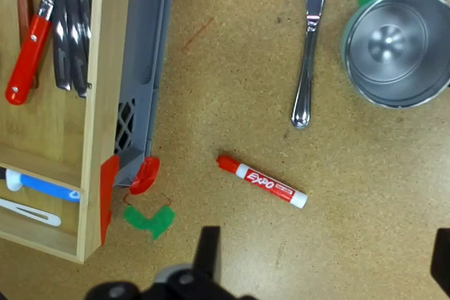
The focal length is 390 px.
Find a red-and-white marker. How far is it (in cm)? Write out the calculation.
Position in the image: (264, 181)
Edges: (216, 158), (305, 203)
Size in pixels = sqrt((305 - 216)^2 + (203 - 158)^2) = 100 px
Physical size ≈ 12.6 cm
Depth = focal length * physical size / size in pixels = 390 * 12.6 / 100 = 49.1 cm
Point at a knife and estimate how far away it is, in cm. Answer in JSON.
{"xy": [307, 72], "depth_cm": 43.2}
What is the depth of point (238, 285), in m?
0.605
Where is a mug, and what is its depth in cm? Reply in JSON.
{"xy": [440, 62], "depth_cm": 33.9}
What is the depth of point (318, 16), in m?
0.404
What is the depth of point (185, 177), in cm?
52.8
